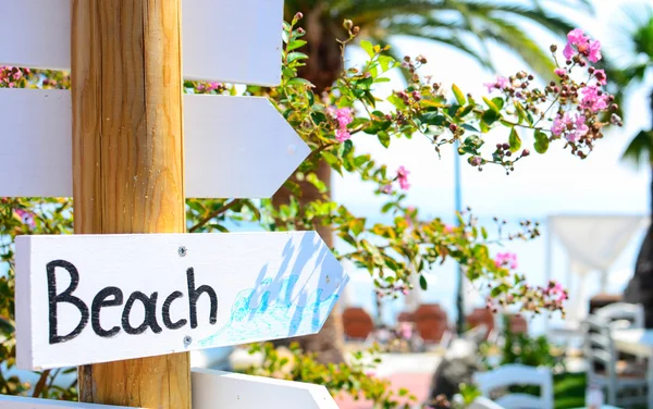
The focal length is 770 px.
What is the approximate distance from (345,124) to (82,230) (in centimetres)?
54

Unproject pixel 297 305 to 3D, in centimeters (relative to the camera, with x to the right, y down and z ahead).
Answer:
(-4, 15, 113)

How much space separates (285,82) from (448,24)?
5927 millimetres

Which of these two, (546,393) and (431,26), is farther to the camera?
(431,26)

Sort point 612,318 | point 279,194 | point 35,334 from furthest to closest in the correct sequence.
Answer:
point 612,318, point 279,194, point 35,334

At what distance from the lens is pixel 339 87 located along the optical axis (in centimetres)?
145

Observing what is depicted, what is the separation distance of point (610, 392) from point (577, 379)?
5.47 ft

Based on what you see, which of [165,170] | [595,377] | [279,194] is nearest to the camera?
[165,170]

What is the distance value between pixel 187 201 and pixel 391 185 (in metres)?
0.51

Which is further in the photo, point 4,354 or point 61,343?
point 4,354

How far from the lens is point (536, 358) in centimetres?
789

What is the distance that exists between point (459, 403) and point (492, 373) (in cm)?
56

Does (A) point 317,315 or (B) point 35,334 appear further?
(A) point 317,315

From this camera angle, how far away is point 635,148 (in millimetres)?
11469

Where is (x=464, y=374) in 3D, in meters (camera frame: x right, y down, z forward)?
(1.24, 1.54, 6.92)

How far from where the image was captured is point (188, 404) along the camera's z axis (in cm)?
108

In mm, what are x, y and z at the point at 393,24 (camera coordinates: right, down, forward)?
(618, -1663, 7086)

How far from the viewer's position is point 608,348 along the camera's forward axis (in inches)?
287

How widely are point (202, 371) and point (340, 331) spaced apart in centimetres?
535

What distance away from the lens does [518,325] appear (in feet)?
42.1

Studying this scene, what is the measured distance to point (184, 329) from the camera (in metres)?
1.01

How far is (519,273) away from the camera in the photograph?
1.94 m

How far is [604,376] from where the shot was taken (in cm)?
779
